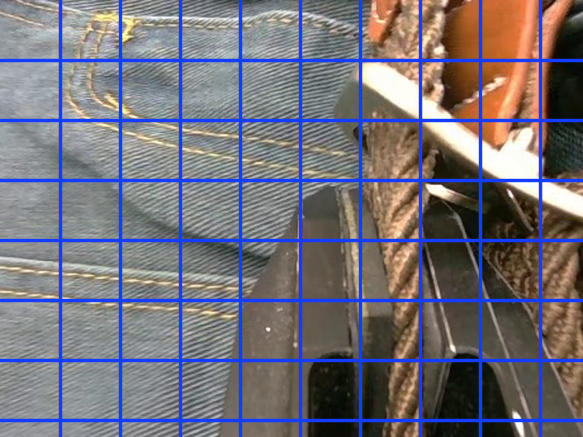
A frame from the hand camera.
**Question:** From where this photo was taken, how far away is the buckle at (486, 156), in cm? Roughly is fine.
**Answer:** about 6 cm

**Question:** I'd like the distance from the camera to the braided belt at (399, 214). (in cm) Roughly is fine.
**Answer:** about 6 cm

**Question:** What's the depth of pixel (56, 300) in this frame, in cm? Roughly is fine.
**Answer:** about 13 cm

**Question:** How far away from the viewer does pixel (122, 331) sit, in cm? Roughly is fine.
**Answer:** about 12 cm

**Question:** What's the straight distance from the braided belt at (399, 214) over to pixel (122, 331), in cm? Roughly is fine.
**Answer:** about 8 cm

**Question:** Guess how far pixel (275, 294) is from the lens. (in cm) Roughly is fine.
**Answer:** about 6 cm

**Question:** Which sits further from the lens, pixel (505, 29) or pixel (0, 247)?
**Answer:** pixel (0, 247)

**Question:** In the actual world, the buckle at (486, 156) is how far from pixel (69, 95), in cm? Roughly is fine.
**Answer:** about 13 cm

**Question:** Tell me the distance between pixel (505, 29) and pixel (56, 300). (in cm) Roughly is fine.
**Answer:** about 12 cm

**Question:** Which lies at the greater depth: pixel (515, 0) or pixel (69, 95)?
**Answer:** pixel (69, 95)

